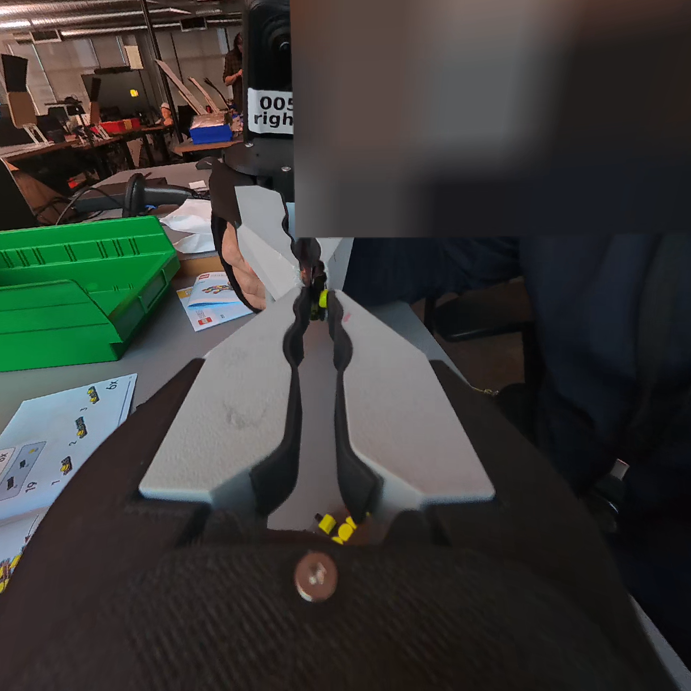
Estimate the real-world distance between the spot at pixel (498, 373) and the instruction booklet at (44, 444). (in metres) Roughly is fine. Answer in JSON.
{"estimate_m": 1.36}

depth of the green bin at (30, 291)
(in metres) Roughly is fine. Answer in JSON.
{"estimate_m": 0.30}

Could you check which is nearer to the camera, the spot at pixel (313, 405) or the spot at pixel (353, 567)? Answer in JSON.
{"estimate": "spot at pixel (353, 567)"}

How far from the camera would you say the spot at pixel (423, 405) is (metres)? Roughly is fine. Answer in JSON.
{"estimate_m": 0.08}

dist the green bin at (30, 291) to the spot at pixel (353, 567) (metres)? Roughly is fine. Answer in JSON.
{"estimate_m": 0.39}

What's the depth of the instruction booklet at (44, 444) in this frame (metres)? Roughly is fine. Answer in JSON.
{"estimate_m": 0.28}

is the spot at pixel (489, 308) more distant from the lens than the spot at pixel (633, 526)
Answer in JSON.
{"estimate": true}

